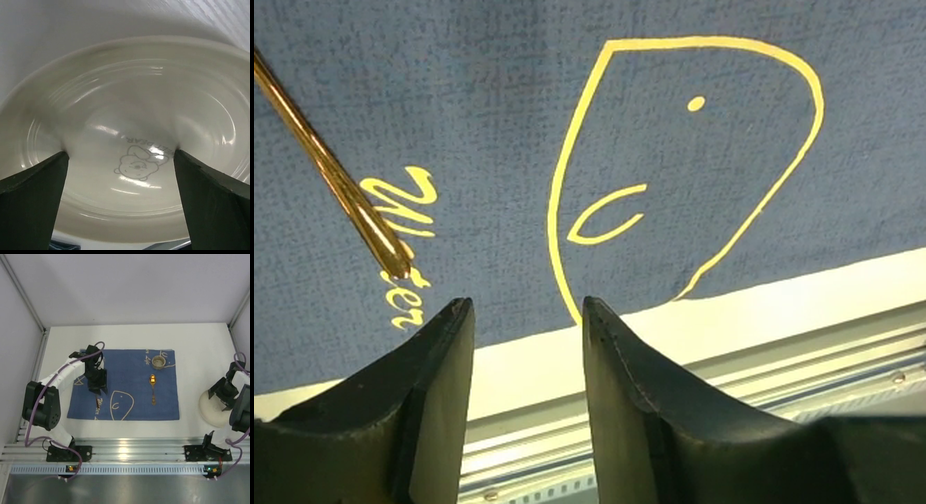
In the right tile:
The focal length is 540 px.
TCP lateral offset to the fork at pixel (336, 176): 2.5 inches left
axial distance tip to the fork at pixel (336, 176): 1.9 inches
